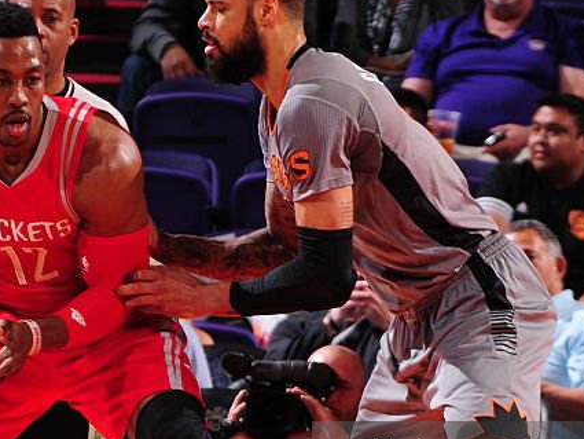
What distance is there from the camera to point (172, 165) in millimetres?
15387

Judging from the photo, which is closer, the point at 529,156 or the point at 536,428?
the point at 536,428

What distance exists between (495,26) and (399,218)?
8.51m

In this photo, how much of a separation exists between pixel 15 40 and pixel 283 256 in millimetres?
906

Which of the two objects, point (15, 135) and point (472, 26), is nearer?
point (15, 135)

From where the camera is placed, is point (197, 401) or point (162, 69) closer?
point (197, 401)

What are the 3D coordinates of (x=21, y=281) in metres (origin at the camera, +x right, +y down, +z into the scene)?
(-0.67, 0.15, 8.69)

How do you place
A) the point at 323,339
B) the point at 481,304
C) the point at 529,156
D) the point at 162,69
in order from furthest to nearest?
the point at 162,69
the point at 529,156
the point at 323,339
the point at 481,304

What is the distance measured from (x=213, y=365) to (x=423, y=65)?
4194 millimetres

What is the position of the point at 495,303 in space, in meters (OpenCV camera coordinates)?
(0.46, 0.19, 8.09)

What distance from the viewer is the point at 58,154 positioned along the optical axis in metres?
8.39

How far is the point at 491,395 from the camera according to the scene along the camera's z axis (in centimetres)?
793

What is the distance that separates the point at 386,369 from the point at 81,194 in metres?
0.84

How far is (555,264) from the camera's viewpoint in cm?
1213

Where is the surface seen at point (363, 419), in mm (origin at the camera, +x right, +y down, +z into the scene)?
(168, 467, 8282)

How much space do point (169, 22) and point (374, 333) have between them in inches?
241

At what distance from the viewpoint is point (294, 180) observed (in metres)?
7.73

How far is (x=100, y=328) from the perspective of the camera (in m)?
8.31

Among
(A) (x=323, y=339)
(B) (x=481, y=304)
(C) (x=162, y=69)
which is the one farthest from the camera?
(C) (x=162, y=69)

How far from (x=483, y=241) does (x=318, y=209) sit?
2.16 ft

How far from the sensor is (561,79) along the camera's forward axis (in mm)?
16293

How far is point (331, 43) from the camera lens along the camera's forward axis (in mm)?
17689

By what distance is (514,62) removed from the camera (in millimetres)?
16226
